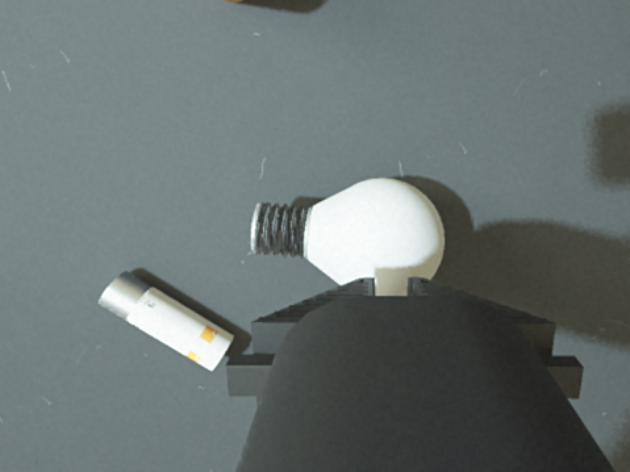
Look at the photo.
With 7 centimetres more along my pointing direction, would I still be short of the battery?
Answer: No.
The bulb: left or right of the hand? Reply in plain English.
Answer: Left, I think.
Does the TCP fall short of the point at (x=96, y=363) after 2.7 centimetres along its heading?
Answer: Yes.
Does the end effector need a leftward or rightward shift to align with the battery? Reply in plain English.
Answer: Left, I think.
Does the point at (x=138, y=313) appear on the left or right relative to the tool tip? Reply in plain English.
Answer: For the point at (x=138, y=313), it's left.
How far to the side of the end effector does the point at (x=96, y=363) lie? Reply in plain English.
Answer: Something like 17.1 centimetres to the left.
